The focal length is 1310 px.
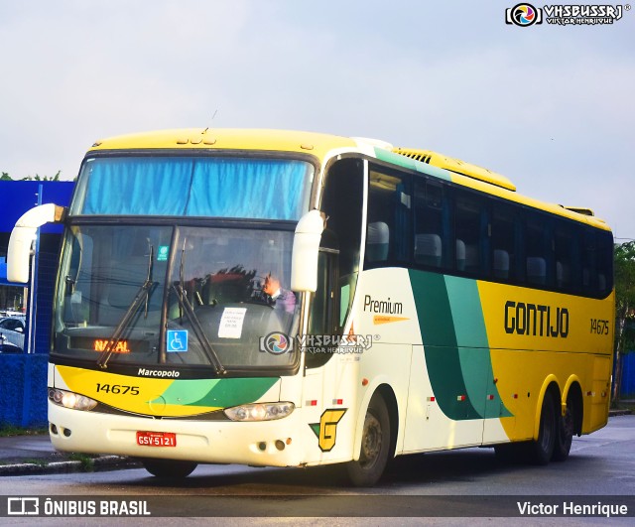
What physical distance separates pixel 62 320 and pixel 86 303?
357 millimetres

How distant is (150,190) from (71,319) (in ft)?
4.87

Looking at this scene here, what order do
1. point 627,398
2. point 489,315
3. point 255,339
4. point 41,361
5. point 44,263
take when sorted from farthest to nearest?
1. point 627,398
2. point 44,263
3. point 41,361
4. point 489,315
5. point 255,339

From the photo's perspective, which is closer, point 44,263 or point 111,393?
point 111,393

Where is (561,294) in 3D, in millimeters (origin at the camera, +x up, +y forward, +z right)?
(-478, 20297, 3786)

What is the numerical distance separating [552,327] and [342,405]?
750 cm

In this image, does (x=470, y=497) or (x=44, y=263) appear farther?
(x=44, y=263)

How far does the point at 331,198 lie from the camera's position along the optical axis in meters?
13.0

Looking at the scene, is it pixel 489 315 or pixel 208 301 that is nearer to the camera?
pixel 208 301

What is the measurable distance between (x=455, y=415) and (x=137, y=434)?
5.23 meters

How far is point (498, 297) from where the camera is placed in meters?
17.6

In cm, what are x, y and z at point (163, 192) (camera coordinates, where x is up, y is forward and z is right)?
(71, 1291, -153)

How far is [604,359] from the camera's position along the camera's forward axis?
2284 centimetres

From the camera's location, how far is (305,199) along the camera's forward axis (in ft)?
41.4

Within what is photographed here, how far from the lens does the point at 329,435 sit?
505 inches

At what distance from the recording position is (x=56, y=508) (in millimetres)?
11109

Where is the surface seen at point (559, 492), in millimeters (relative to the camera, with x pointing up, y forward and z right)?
(-2567, 14625, 2706)

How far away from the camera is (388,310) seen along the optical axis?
46.6 ft

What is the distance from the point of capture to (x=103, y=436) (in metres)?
12.4

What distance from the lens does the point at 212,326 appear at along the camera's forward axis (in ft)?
40.2

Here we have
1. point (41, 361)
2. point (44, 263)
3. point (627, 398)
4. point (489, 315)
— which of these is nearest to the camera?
point (489, 315)

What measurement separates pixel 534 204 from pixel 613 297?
4784mm

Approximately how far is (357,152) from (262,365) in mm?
2722
